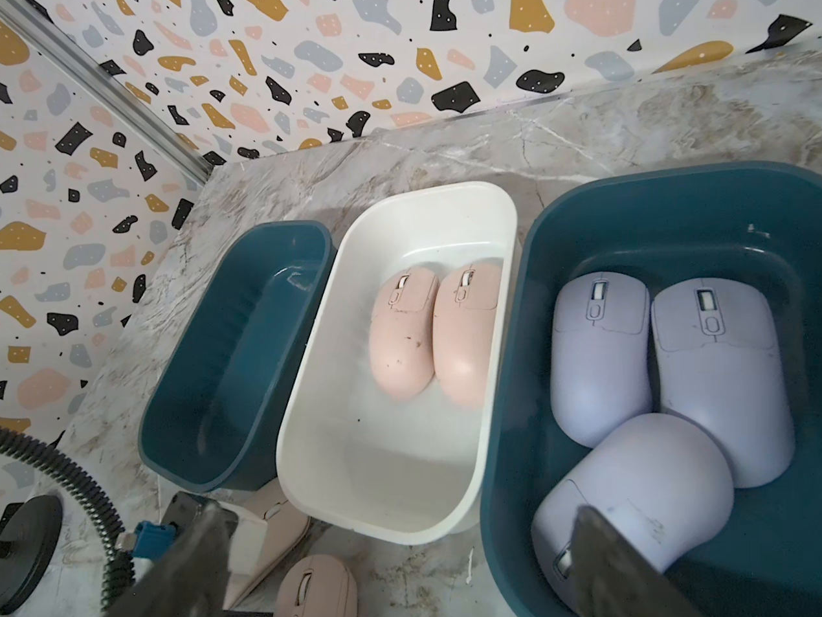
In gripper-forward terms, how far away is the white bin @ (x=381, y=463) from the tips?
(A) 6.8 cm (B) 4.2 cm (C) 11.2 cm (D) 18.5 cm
(D) 18.5 cm
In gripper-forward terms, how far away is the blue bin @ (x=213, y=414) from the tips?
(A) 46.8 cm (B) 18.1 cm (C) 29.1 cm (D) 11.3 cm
(C) 29.1 cm
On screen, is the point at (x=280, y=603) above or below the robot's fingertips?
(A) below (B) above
(A) below
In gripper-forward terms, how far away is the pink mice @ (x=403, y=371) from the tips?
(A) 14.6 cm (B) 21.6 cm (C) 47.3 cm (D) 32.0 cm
(B) 21.6 cm
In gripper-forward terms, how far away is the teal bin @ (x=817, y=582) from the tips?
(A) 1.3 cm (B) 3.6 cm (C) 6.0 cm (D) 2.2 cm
(C) 6.0 cm
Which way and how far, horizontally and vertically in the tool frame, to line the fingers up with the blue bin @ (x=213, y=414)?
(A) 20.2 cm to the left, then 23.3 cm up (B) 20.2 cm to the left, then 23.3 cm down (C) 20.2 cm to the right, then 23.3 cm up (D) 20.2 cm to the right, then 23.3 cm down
(B) 20.2 cm to the left, then 23.3 cm down
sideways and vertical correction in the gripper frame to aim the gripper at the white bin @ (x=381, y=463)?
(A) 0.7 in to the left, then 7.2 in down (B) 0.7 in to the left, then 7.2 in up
(A) 0.7 in to the left, then 7.2 in down
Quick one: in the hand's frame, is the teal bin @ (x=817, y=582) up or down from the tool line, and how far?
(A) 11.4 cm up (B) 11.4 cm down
(B) 11.4 cm down
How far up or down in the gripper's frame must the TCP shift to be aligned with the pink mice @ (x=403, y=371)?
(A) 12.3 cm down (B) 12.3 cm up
(A) 12.3 cm down
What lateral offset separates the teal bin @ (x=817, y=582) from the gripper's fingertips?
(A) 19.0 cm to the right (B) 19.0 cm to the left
(A) 19.0 cm to the right
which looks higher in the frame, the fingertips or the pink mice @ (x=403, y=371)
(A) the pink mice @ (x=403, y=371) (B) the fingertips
(A) the pink mice @ (x=403, y=371)
